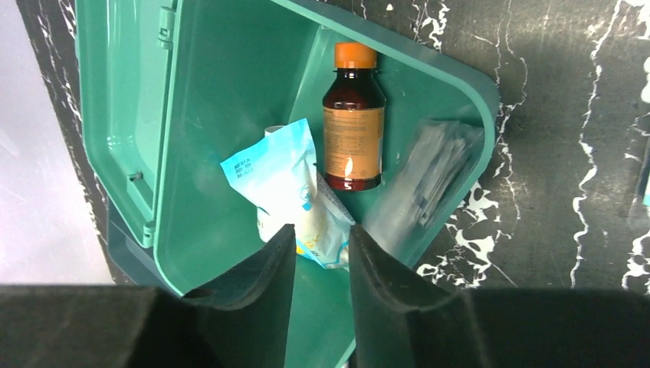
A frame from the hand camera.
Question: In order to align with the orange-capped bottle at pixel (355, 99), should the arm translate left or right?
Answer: Right

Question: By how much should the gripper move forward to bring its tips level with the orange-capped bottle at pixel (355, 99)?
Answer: 10.2 centimetres

